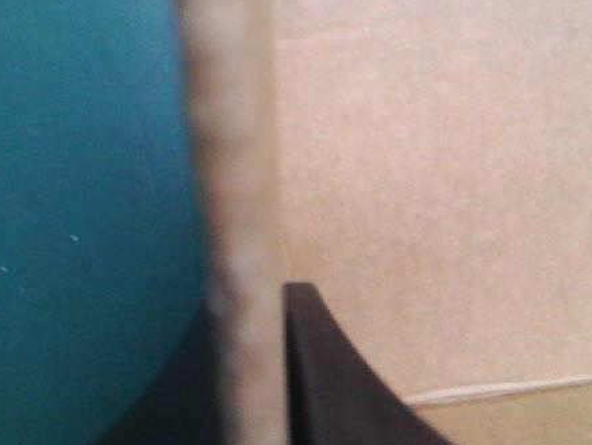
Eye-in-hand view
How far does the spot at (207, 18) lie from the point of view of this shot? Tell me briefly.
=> The spot at (207, 18) is at a depth of 23.6 cm.
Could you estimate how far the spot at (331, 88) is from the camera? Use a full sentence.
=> Looking through the camera, the spot at (331, 88) is about 22.3 cm away.
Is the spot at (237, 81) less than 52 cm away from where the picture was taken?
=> Yep
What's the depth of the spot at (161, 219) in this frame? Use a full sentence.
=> The distance from the camera to the spot at (161, 219) is 25.8 cm.
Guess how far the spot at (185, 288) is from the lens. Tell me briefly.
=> The spot at (185, 288) is at a depth of 26.2 cm.
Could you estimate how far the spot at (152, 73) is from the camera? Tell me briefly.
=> The camera depth at the spot at (152, 73) is 25.3 cm.
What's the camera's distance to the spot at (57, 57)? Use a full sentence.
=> The range from the camera to the spot at (57, 57) is 25.1 cm.
